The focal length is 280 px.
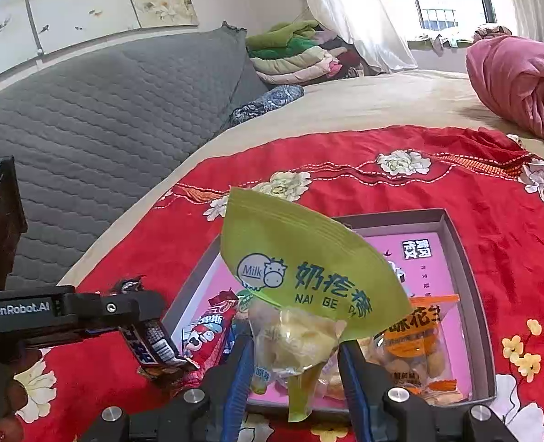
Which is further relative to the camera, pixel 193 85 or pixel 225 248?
pixel 193 85

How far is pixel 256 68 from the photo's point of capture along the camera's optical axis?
169.9 centimetres

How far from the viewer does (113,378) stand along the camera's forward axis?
0.813 ft

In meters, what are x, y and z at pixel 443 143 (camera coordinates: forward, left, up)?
(0.441, -0.311, 0.159)

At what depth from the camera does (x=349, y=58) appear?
6.409 feet

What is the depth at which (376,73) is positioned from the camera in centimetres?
208.2

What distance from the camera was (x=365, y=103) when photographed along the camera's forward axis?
2.933 feet

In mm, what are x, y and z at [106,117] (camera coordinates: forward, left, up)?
(744, 524, 351)

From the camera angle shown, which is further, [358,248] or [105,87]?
[105,87]

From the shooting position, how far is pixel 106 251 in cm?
55.9

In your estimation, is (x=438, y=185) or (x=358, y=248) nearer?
(x=358, y=248)

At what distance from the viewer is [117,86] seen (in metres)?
0.785

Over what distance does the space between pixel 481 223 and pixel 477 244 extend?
0.039 metres

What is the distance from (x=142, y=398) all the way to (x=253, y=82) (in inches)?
67.44

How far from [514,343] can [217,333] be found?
25.2 cm

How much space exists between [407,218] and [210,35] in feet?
5.111

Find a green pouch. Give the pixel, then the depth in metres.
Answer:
(301, 278), 0.101 metres

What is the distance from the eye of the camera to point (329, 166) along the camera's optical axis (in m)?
0.502
